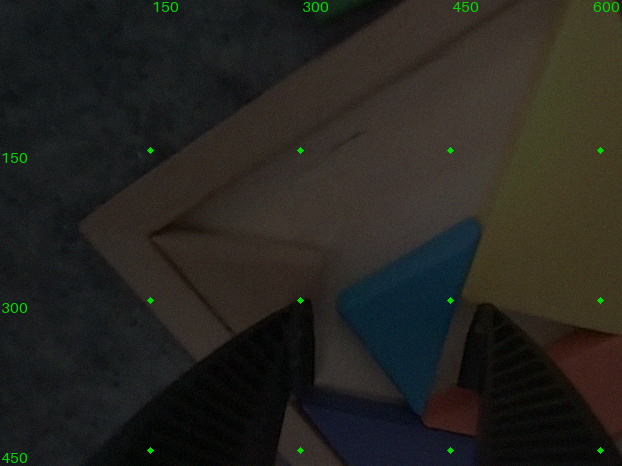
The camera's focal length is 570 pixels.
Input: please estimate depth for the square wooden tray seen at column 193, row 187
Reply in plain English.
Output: Close to 11.8 centimeters.
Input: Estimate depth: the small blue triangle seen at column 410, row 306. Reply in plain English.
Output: That's 12.4 centimeters.
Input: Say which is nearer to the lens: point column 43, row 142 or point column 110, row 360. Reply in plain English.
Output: It looks like point column 43, row 142 is nearer.
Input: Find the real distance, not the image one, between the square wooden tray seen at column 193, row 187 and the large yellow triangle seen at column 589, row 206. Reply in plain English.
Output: About 8.1 centimeters.
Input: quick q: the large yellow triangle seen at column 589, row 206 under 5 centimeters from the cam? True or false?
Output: False.
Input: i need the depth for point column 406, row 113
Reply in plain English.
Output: Approximately 11.3 centimeters.
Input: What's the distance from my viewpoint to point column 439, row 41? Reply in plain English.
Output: 10.4 centimeters from the camera.
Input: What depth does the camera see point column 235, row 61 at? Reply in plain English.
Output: Close to 11.2 centimeters.
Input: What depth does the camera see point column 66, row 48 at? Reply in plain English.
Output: It's about 11.4 centimeters away.
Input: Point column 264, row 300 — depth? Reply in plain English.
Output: 12.7 centimeters.
